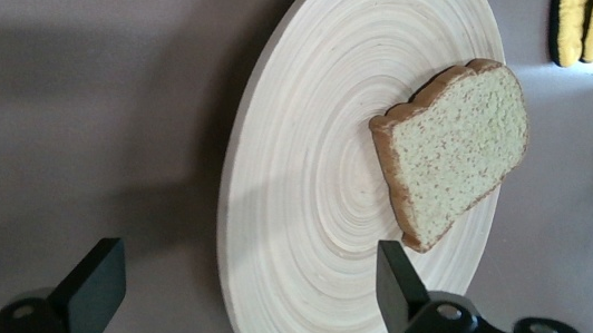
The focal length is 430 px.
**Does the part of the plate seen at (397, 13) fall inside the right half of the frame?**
yes

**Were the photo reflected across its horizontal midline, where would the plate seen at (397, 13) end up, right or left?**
right

